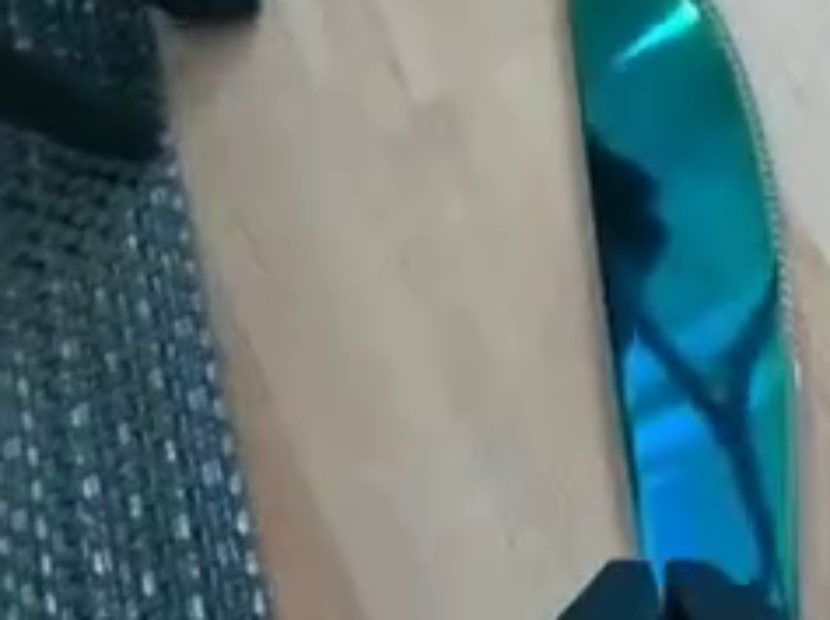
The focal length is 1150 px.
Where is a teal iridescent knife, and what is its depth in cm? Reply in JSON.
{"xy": [670, 131], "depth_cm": 13.5}
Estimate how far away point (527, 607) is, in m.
0.132
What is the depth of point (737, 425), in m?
0.124
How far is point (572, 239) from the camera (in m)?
0.143
